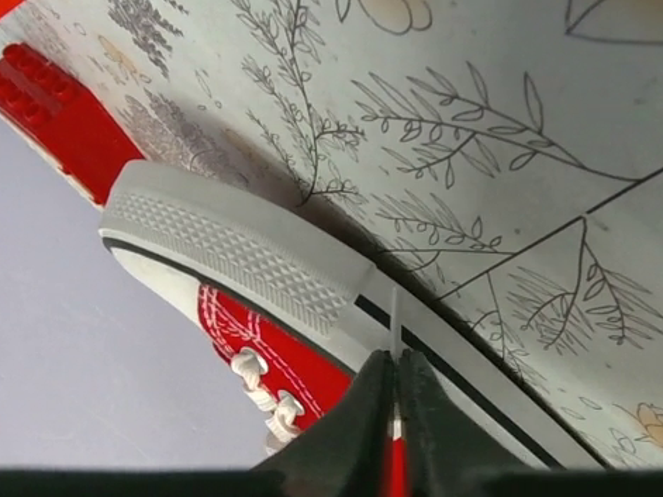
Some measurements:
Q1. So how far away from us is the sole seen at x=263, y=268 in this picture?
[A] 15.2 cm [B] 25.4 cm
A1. [A]

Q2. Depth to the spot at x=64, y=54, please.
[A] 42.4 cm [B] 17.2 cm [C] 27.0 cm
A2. [C]

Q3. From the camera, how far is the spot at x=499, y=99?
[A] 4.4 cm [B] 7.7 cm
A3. [B]

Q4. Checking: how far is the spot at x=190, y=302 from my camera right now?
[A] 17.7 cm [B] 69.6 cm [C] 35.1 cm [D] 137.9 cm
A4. [A]

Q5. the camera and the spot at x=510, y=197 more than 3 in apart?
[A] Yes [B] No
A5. [A]

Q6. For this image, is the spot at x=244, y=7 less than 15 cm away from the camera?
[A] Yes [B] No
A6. [A]

